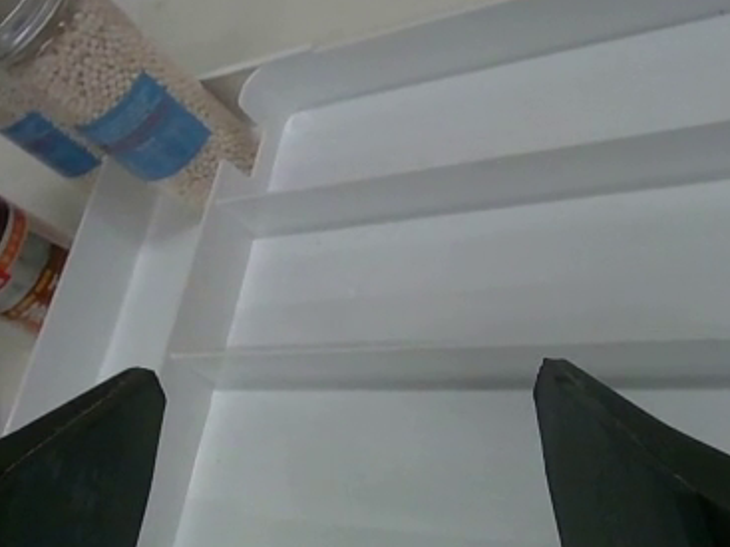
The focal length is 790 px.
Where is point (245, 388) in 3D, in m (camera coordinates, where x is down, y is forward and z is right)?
(0.053, 0.362, -0.055)

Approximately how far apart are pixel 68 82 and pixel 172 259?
0.122 m

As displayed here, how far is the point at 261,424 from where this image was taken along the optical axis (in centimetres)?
34.8

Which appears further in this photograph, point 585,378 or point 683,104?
point 683,104

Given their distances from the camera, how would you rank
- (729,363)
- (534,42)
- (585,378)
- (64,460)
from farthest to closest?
1. (534,42)
2. (729,363)
3. (585,378)
4. (64,460)

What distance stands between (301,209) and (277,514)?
14.2 cm

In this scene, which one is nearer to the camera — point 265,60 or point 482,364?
point 482,364

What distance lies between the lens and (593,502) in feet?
0.366

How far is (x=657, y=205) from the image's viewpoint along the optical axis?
29.6 cm

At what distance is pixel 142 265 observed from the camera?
44.7cm

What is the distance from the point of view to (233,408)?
1.183ft

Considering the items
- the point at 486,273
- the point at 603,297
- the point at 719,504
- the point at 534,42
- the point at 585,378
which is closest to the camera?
the point at 719,504

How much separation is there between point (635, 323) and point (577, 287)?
27 mm

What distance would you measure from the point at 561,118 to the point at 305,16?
0.205m

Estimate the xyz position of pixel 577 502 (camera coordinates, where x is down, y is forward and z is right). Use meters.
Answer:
(0.036, 0.121, 0.033)

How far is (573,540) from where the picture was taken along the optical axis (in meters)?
0.122

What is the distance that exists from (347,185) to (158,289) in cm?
13.6

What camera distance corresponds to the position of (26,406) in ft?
1.262

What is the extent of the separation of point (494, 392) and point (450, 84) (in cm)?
16.1

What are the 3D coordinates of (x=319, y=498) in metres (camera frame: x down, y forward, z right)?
(0.091, 0.316, -0.018)

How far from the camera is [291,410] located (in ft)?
1.127

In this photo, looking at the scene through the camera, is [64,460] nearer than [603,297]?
Yes

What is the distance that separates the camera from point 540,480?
10.75 inches
